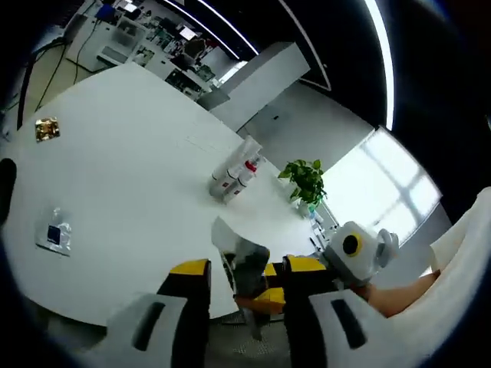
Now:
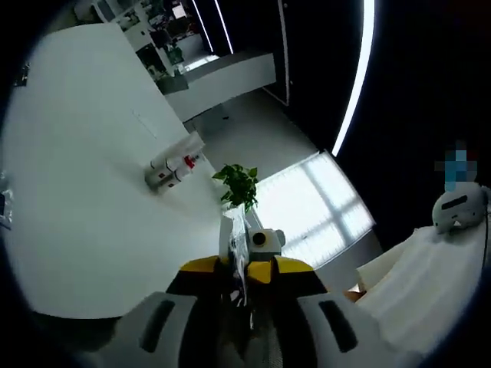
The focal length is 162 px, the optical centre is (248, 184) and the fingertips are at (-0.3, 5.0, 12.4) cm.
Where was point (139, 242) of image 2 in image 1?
[209, 252]
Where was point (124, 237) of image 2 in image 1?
[193, 249]
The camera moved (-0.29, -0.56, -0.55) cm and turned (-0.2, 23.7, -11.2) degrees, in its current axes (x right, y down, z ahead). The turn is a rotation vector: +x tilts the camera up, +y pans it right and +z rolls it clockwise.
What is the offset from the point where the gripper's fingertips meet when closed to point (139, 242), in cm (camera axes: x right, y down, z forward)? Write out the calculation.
In image 1: (209, 252)
Lens distortion: too large to triangulate
Depth by eye ≈ 24.9 cm
Right of the camera ≈ -21.3 cm
Down from the camera ≈ 11.4 cm
Offset = (right, down, depth) − fingertips = (-21.3, 11.4, 24.9) − (-0.3, 5.0, 12.4) = (-21.0, 6.4, 12.5) cm
Between the fingers? no
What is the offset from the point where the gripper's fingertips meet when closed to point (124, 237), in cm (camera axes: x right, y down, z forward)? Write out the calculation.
In image 1: (193, 249)
Lens distortion: too large to triangulate
Depth by eye ≈ 21.6 cm
Right of the camera ≈ -22.2 cm
Down from the camera ≈ 9.5 cm
Offset = (right, down, depth) − fingertips = (-22.2, 9.5, 21.6) − (-0.3, 5.0, 12.4) = (-21.9, 4.5, 9.2) cm
Between the fingers? no
